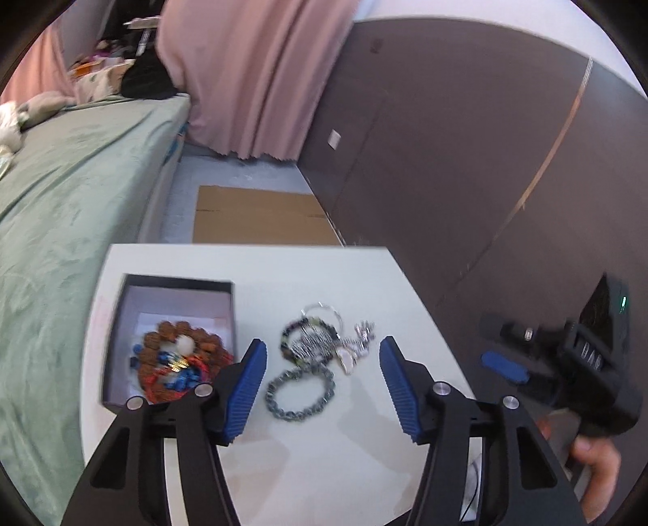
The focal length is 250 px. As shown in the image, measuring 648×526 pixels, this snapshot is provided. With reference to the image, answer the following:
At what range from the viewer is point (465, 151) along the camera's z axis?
59.3 cm

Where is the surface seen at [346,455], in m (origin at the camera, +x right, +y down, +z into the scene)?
(0.021, 0.166, 0.187)

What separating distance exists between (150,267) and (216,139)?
1474mm

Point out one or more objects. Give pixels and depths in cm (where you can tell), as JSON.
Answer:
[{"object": "white bench", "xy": [324, 278], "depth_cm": 33.9}, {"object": "grey bead bracelet", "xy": [299, 393]}, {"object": "black box", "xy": [169, 344], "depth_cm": 18.8}]

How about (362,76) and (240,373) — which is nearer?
(240,373)

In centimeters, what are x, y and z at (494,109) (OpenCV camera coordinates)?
(49.3, -48.5, 46.5)

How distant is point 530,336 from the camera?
117mm

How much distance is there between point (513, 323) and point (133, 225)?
587 millimetres

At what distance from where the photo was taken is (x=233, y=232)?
1.015 m

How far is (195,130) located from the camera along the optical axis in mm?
1226

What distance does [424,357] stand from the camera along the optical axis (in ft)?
0.983

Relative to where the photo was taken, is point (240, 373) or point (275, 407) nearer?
point (240, 373)

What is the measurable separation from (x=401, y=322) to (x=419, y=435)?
27.9cm

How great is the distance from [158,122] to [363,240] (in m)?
0.947

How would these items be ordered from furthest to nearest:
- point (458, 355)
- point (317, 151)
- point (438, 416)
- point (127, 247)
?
point (317, 151) > point (458, 355) > point (127, 247) > point (438, 416)

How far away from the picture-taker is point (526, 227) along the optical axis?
0.457 meters

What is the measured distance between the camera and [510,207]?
495 millimetres

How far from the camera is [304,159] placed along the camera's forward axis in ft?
5.249
